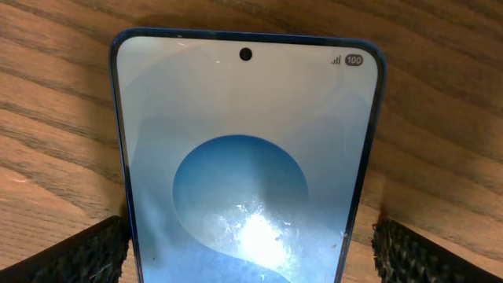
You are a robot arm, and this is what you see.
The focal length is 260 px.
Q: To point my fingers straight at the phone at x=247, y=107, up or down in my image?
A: up
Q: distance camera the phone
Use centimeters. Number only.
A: 7.2
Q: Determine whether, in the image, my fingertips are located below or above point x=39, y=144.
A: below
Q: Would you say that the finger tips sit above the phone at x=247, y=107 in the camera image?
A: no
